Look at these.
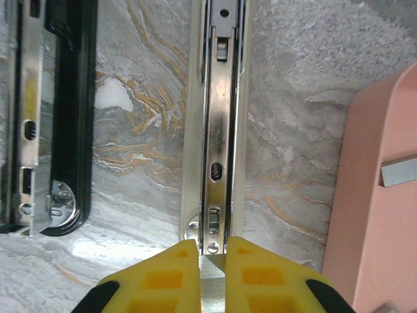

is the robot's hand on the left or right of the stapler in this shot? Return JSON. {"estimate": "right"}
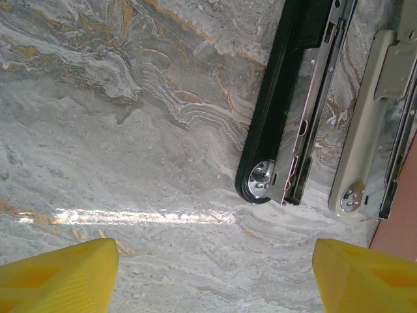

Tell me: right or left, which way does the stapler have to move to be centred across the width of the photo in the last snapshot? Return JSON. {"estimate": "left"}
